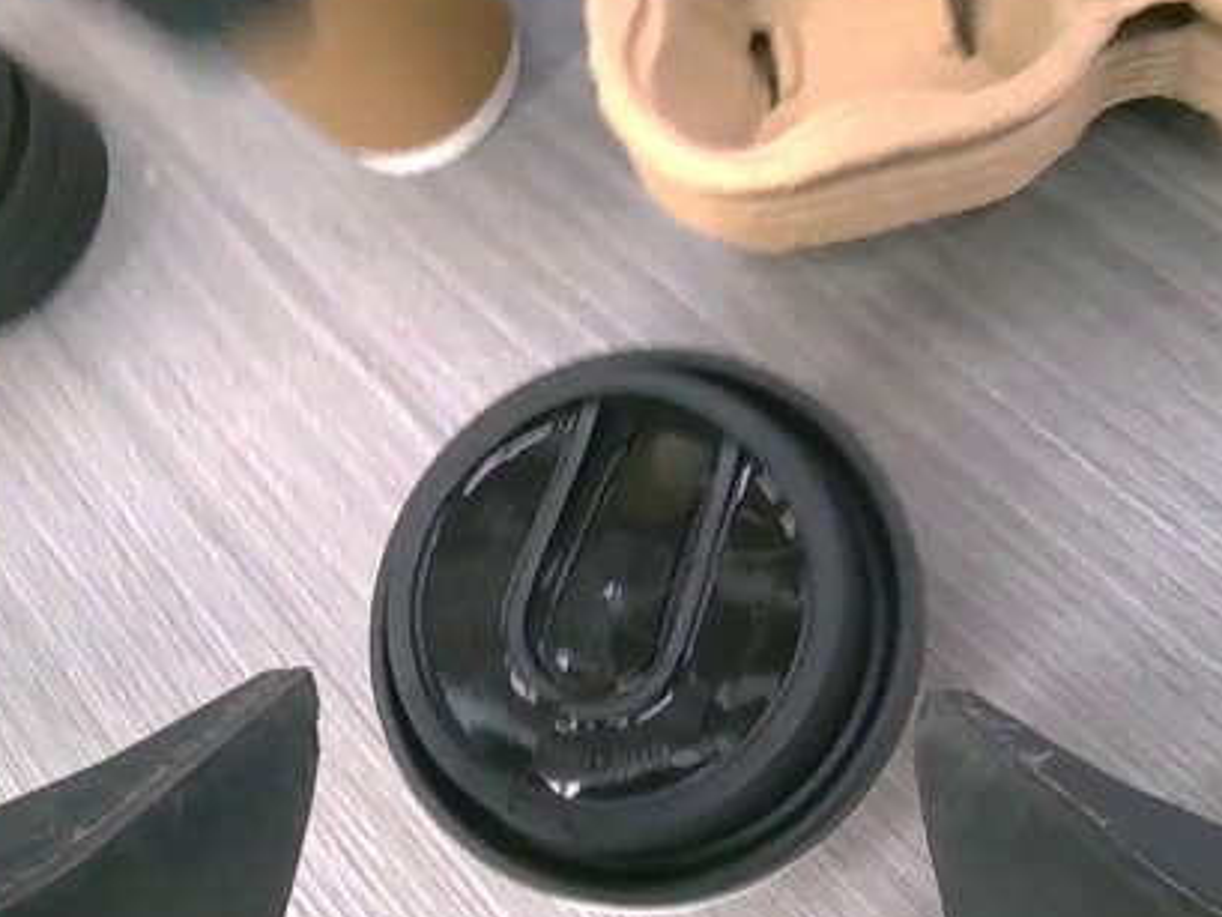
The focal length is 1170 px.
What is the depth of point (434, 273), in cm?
32.7
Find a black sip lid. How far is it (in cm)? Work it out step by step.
Position in the image: (649, 643)
Endpoints: (648, 353), (648, 906)
Apparent span = 906 - 353 = 553 px
Physical span: about 8.4 cm
Depth = focal length * physical span / apparent span = 1170 * 8.4 / 553 = 17.8 cm
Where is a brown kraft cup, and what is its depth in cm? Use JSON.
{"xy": [398, 52], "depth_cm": 28.4}
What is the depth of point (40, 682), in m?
0.336
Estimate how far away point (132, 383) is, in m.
0.350
